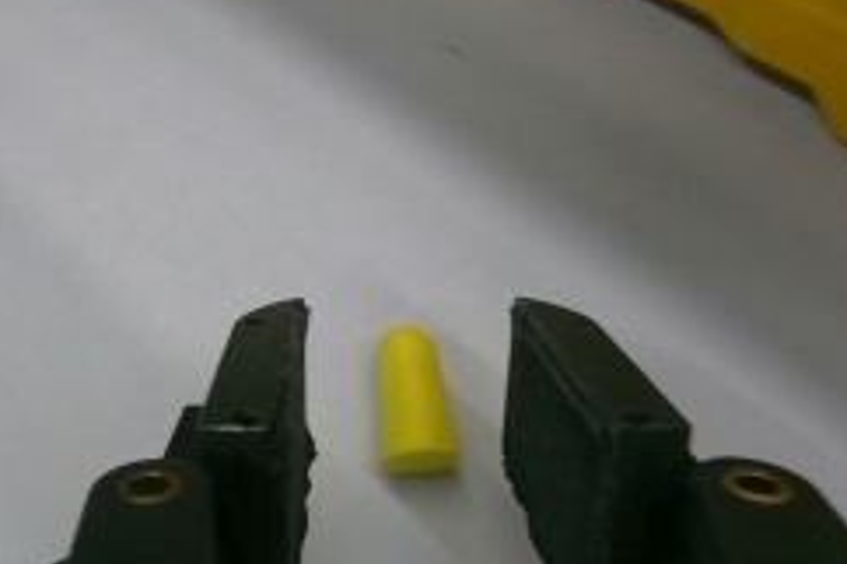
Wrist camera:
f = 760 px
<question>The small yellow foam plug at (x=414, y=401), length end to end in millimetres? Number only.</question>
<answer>24</answer>
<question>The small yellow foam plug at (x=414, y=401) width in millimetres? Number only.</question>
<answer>10</answer>
